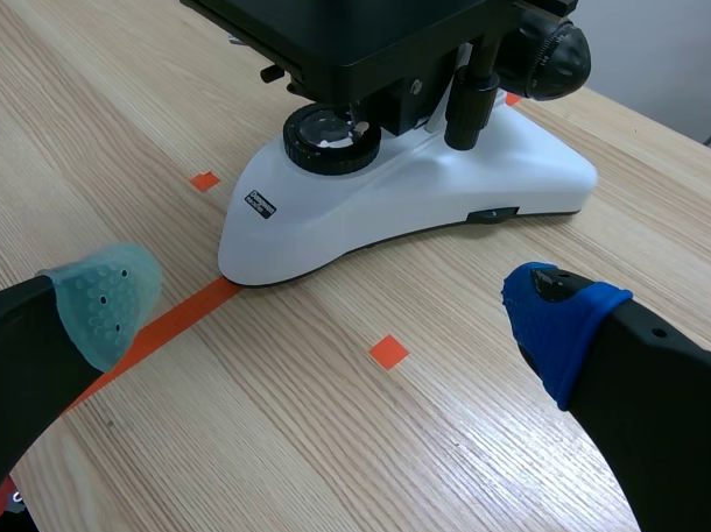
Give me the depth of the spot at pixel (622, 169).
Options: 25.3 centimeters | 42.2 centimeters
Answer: 42.2 centimeters
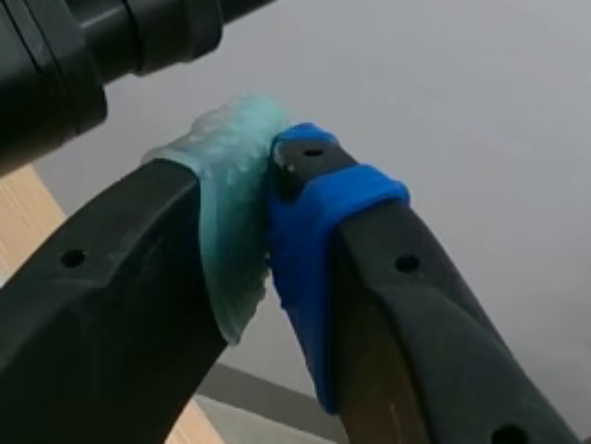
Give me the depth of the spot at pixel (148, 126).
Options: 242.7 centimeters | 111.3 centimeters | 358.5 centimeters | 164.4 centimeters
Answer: 111.3 centimeters
